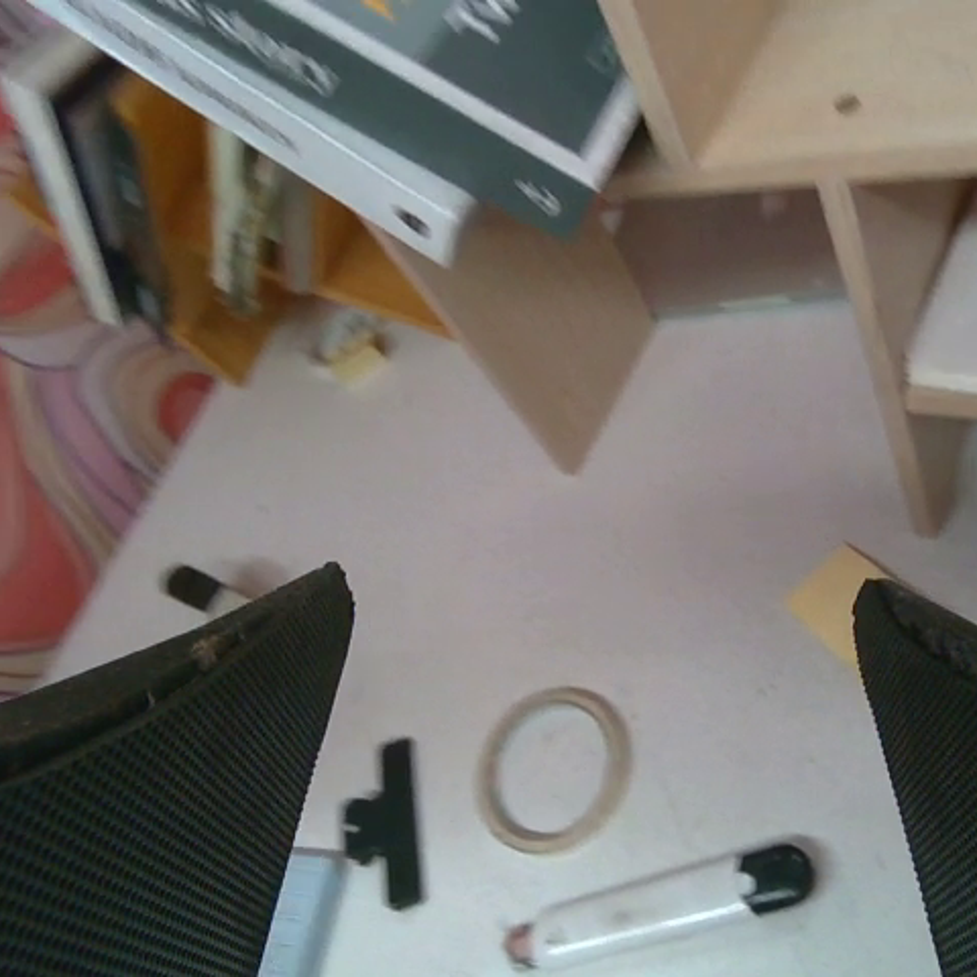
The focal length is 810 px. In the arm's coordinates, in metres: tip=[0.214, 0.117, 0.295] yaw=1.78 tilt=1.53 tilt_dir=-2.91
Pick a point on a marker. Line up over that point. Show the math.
Marker: pixel (737, 886)
Going straight down, the gripper lands at: (873, 895)
Gap right in the picture ≈ -0.058 m
Gap up in the picture ≈ 0.005 m
Picture right, in the arm's axes = (cos(yaw), sin(yaw)) = (cos(1.78), sin(1.78)) = (-0.208, 0.978)
Picture up, in the arm's axes = (-sin(yaw), cos(yaw)) = (-0.978, -0.208)
Move = gap right × picture right + gap up × picture up = -0.058 × (-0.208, 0.978) + 0.005 × (-0.978, -0.208) = (0.007, -0.058) m
Goal = tip + move = (0.214, 0.117) + (0.007, -0.058) = (0.221, 0.059) m
Distance to move = √(0.007² + (-0.058)²) = 0.058 m
Lined up to begin with (within 0.02 m)? 0.058 ≥ 0.02, so no
